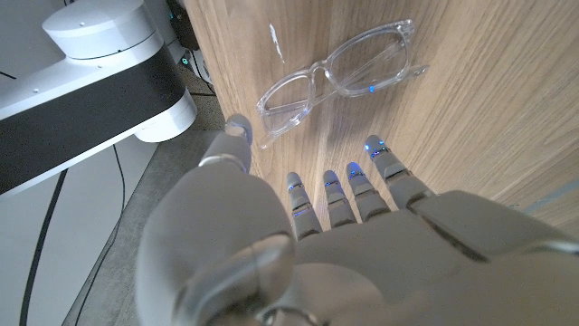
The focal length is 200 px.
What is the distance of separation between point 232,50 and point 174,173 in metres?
1.260

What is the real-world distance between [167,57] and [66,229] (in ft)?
2.920

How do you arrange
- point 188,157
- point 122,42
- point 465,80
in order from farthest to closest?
point 188,157 → point 122,42 → point 465,80

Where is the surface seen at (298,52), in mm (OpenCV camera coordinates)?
(6, -93, 167)

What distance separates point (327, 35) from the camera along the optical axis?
15.8 centimetres

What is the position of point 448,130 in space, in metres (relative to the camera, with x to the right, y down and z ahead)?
(0.174, -0.043, 0.221)

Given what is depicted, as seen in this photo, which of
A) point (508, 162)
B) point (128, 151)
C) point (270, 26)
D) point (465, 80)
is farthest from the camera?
point (128, 151)

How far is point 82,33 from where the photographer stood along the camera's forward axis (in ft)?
1.016

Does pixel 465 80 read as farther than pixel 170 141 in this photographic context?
No

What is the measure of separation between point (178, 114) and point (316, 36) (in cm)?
40.5

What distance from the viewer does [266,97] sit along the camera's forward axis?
7.88 inches

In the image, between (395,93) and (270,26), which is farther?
(395,93)

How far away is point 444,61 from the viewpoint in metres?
0.167

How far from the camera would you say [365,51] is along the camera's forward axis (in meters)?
0.164

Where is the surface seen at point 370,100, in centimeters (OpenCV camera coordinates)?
(7.9, -6.6, 19.7)

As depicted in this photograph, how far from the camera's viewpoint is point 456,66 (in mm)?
170

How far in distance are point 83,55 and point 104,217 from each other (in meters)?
0.948

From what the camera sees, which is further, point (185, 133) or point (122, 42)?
point (185, 133)

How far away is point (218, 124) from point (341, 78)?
4.444 feet

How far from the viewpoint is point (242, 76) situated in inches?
7.32

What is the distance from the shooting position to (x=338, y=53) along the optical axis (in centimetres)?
16.5

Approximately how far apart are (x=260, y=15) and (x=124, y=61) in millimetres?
335

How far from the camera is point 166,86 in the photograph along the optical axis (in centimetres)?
41.4
